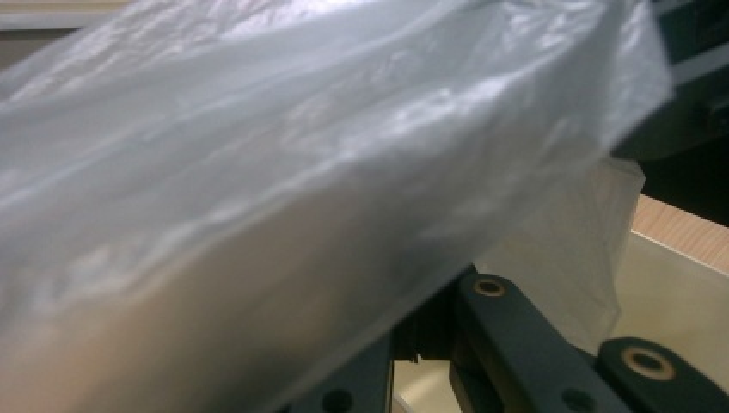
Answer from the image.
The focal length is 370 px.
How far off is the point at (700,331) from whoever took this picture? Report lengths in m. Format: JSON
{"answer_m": 0.184}
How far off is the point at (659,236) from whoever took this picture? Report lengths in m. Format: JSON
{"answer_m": 0.431}
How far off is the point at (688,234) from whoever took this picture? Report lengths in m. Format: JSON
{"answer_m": 0.434}
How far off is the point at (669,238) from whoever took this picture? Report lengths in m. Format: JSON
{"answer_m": 0.429}
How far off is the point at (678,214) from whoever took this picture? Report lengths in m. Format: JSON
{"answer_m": 0.467}
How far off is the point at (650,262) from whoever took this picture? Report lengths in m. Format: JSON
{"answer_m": 0.195}
